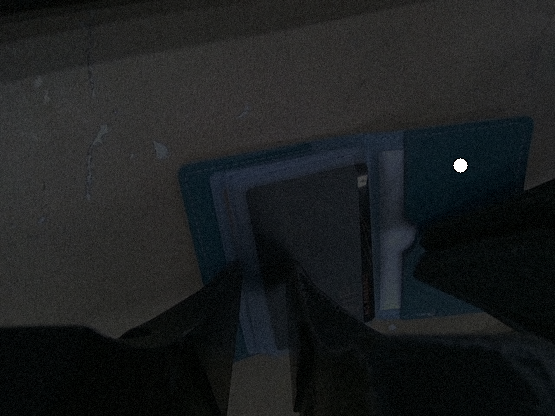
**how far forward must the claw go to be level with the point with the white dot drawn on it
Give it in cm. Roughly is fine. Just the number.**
4

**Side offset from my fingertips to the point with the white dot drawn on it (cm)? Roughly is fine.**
9 right

